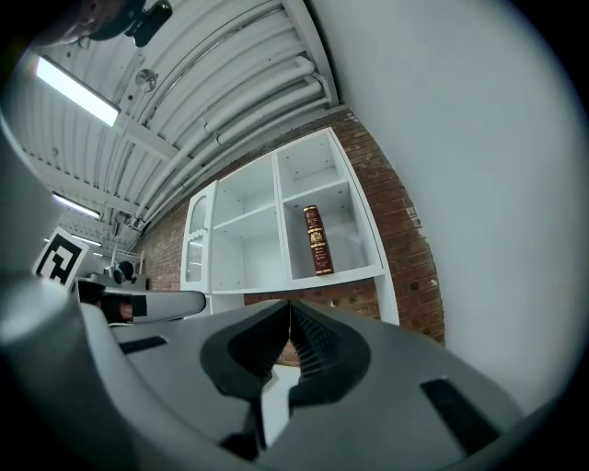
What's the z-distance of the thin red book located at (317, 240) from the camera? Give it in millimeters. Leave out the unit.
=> 410
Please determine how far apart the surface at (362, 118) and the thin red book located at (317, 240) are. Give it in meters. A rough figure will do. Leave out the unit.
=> 1.05
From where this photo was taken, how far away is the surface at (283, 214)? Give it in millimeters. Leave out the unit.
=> 512
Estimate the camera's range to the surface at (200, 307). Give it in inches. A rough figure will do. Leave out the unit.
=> 5
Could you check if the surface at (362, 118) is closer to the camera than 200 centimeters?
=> yes
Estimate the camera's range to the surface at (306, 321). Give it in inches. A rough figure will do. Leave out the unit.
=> 3
